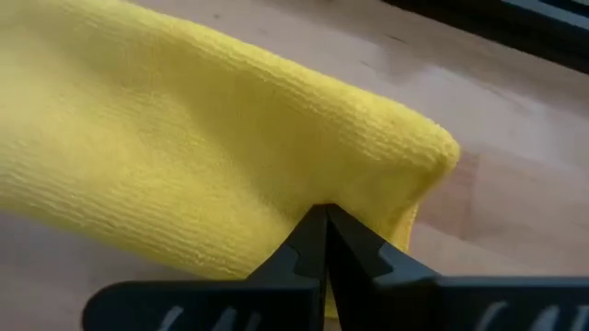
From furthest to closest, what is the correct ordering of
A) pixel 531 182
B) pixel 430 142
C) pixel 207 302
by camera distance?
pixel 531 182
pixel 430 142
pixel 207 302

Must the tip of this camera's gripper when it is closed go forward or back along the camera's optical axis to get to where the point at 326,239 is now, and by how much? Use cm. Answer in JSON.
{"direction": "back", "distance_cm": 3.1}

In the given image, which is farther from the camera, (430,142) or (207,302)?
(430,142)

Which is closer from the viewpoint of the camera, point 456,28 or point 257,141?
point 257,141

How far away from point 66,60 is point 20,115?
27mm

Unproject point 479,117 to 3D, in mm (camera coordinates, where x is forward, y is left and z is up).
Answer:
(133, -81, 22)

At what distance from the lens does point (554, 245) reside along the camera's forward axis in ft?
0.394

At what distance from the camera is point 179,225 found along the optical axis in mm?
101

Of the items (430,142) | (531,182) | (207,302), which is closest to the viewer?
(207,302)

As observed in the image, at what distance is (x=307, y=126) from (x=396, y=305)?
0.228 feet

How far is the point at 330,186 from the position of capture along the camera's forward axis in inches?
4.23

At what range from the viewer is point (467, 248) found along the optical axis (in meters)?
0.117

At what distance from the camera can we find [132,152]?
0.362 ft

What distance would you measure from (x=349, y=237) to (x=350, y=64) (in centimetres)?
8.8

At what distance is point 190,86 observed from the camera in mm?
113

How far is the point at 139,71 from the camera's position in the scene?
0.115 meters

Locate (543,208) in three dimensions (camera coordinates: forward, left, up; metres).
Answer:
(0.124, -0.103, -0.018)

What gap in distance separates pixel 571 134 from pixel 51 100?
0.727 ft

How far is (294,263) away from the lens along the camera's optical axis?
64 millimetres

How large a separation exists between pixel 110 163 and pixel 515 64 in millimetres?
183

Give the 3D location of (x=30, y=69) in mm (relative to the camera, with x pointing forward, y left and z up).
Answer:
(118, 107, 39)

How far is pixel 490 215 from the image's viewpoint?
0.122 metres

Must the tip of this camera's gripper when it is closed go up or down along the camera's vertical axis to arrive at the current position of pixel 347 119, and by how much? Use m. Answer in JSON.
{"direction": "up", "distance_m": 0.034}

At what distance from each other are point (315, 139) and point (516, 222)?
0.092 meters

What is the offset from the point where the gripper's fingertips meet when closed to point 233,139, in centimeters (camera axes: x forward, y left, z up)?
(0.3, 3.5, 2.9)

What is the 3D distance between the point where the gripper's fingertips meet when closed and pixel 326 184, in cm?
1.2

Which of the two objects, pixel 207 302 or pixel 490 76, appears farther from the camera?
pixel 490 76
